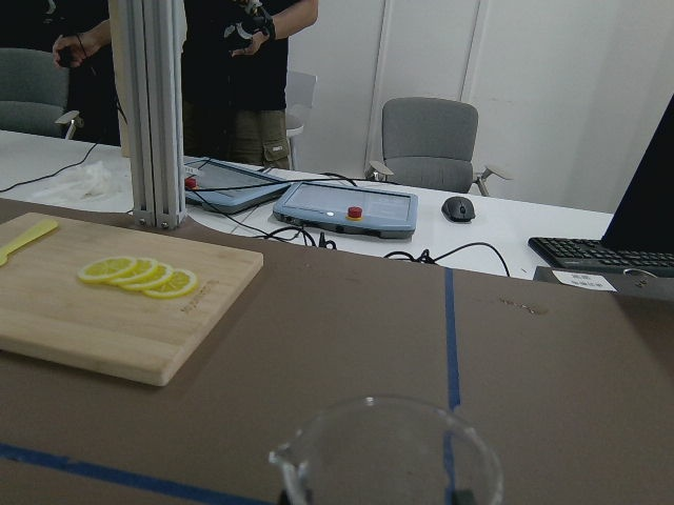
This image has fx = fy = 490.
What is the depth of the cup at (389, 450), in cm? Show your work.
Real span ≈ 16.3 cm
Edge pixels: (274, 450), (492, 450)
Span in the image = 492 - 274 = 218 px
Depth = focal length · real span / span in the image = 490 · 16.3 / 218 = 36.6 cm
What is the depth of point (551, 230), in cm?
109.9
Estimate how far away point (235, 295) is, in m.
0.520
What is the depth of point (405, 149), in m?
2.086
